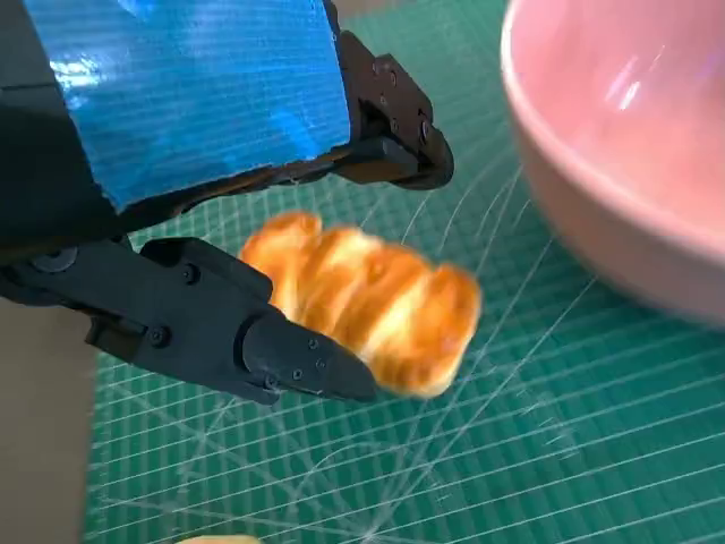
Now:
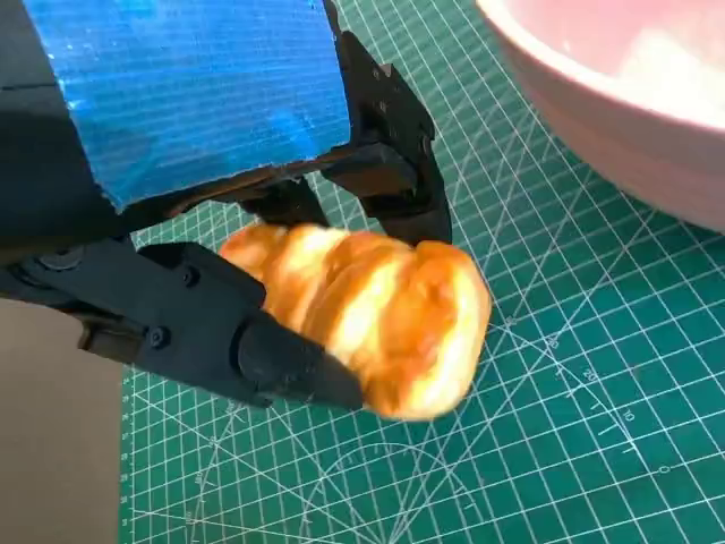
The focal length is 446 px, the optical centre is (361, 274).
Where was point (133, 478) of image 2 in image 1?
[105, 468]
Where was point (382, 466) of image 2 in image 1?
[370, 462]
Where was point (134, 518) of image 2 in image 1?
[102, 507]
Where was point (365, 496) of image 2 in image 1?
[353, 488]
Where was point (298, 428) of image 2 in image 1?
[291, 426]
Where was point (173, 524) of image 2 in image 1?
[149, 513]
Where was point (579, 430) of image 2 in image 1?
[538, 437]
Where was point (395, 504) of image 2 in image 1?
[381, 495]
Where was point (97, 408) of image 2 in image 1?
[64, 396]
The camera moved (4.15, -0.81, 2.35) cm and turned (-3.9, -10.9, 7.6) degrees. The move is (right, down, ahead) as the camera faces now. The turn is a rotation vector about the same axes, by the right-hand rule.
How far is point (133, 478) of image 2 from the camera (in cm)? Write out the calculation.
Match in image 1: (105, 468)
Lens distortion: small
With the camera's turn undone = (105, 468) rotated by (3.9, 10.9, -7.6) degrees = (235, 443)
Parallax in x = 235 - 133 = 102 px
Pixels from centre = 235 - 361 = -126 px
Depth = (focal length * move right - pixels from centre * move ahead) / parallax = (446 * 4.15 - (-126) * 2.35) / 102 = (1850.9 - (-296.1)) / 102 = 2147 / 102 = 21.0 cm
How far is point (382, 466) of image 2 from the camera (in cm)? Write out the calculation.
Match in image 1: (370, 462)
Lens distortion: small
With the camera's turn undone = (370, 462) rotated by (3.9, 10.9, -7.6) degrees = (478, 423)
Parallax in x = 478 - 382 = 96 px
Pixels from centre = 478 - 361 = 117 px
Depth = (focal length * move right - pixels from centre * move ahead) / parallax = (446 * 4.15 - 117 * 2.35) / 96 = (1850.9 - 274.95) / 96 = 1575.95 / 96 = 16.4 cm
